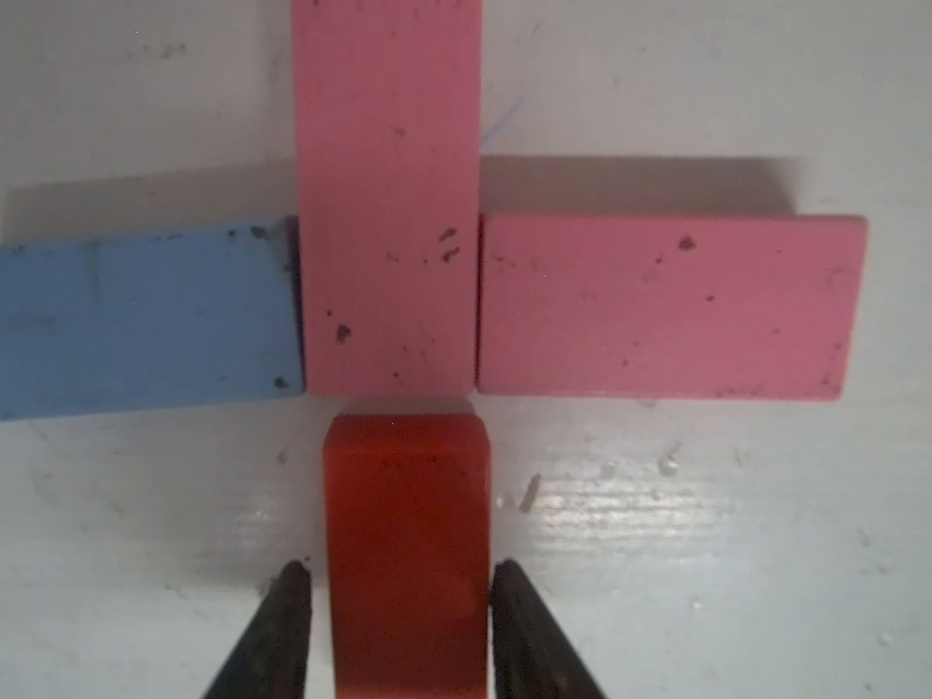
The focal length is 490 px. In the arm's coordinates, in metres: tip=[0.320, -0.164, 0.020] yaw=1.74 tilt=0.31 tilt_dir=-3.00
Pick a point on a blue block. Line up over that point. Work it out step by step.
Blue block: pixel (115, 324)
Spot straight below the gripper: (398, 584)
Gap right in the picture ≈ -0.047 m
Gap up in the picture ≈ 0.050 m
Picture right, in the arm's axes = (cos(yaw), sin(yaw)) = (cos(1.74), sin(1.74)) = (-0.168, 0.986)
Picture up, in the arm's axes = (-sin(yaw), cos(yaw)) = (-0.986, -0.168)
Move = gap right × picture right + gap up × picture up = -0.047 × (-0.168, 0.986) + 0.050 × (-0.986, -0.168) = (-0.041, -0.055) m
Goal = tip + move = (0.320, -0.164) + (-0.041, -0.055) = (0.279, -0.219) m
Distance to move = √((-0.041)² + (-0.055)²) = 0.069 m
Lined up already (within 0.02 m)? 0.069 ≥ 0.02, so no
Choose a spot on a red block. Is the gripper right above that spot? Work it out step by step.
Red block: pixel (408, 468)
Spot straight below the gripper: (398, 584)
Gap right in the picture ≈ 0.001 m
Gap up in the picture ≈ 0.026 m
Picture right, in the arm's axes = (cos(yaw), sin(yaw)) = (cos(1.74), sin(1.74)) = (-0.168, 0.986)
Picture up, in the arm's axes = (-sin(yaw), cos(yaw)) = (-0.986, -0.168)
Move = gap right × picture right + gap up × picture up = 0.001 × (-0.168, 0.986) + 0.026 × (-0.986, -0.168) = (-0.026, -0.003) m
Goal = tip + move = (0.320, -0.164) + (-0.026, -0.003) = (0.294, -0.167) m
Distance to move = √((-0.026)² + (-0.003)²) = 0.026 m
Lined up (within 0.02 m)? 0.026 ≥ 0.02, so no
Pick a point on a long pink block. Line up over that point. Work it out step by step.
Long pink block: pixel (388, 42)
Spot straight below the gripper: (398, 584)
Gap right in the picture ≈ -0.001 m
Gap up in the picture ≈ 0.089 m
Picture right, in the arm's axes = (cos(yaw), sin(yaw)) = (cos(1.74), sin(1.74)) = (-0.168, 0.986)
Picture up, in the arm's axes = (-sin(yaw), cos(yaw)) = (-0.986, -0.168)
Move = gap right × picture right + gap up × picture up = -0.001 × (-0.168, 0.986) + 0.089 × (-0.986, -0.168) = (-0.088, -0.016) m
Goal = tip + move = (0.320, -0.164) + (-0.088, -0.016) = (0.232, -0.180) m
Distance to move = √((-0.088)² + (-0.016)²) = 0.089 m
Lined up already (within 0.02 m)? 0.089 ≥ 0.02, so no
